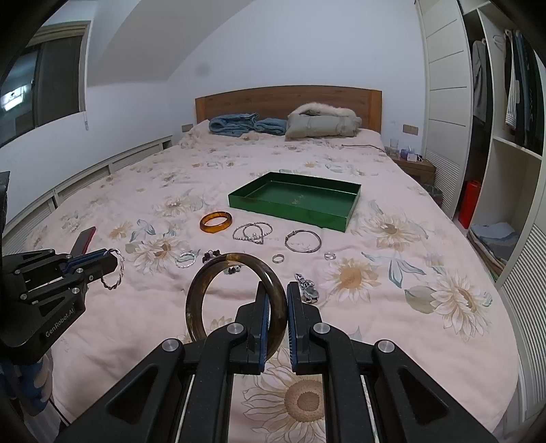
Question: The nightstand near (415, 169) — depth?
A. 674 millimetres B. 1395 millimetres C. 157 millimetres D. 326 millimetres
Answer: B.

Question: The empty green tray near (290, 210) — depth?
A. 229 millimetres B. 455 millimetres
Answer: B.

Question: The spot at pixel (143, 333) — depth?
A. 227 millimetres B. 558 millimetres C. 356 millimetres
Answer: A.

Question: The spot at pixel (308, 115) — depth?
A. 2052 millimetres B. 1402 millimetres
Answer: B.

